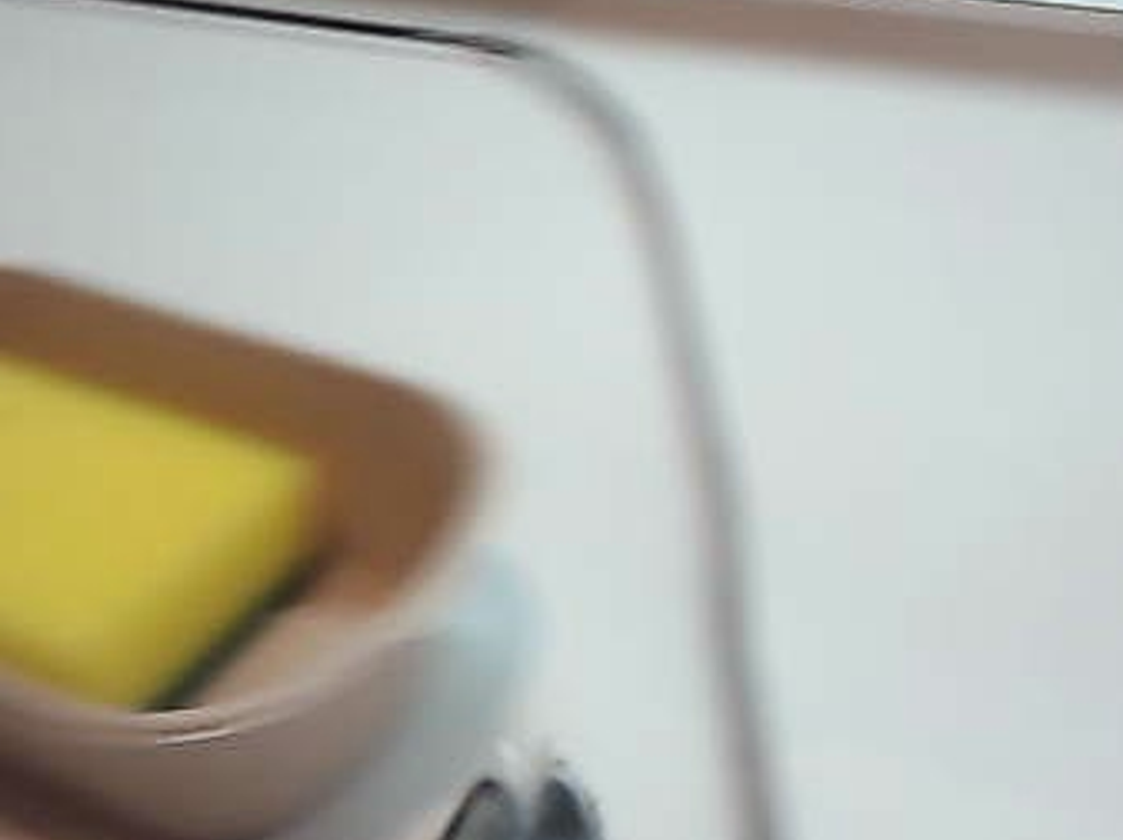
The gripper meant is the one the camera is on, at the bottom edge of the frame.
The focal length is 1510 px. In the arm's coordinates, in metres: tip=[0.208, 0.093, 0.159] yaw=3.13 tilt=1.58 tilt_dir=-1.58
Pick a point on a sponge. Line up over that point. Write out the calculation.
Sponge: at (71, 525)
Going straight down, the gripper lands: below the picture
Offset right in the picture ~ -0.119 m
Offset up in the picture ~ 0.186 m
Picture right, in the arm's axes = (cos(yaw), sin(yaw)) = (cos(3.13), sin(3.13)) = (-1.000, 0.012)
Picture up, in the arm's axes = (-sin(yaw), cos(yaw)) = (-0.012, -1.000)
Move = offset right * picture right + offset up * picture up = -0.119 * (-1.000, 0.012) + 0.186 * (-0.012, -1.000) = (0.117, -0.187) m
Target = tip + move = (0.208, 0.093) + (0.117, -0.187) = (0.325, -0.094) m
Length of the move = sqrt(0.117**2 + (-0.187)**2) = 0.221 m
Lined up already (within 0.02 m)? 0.221 >= 0.02, so no
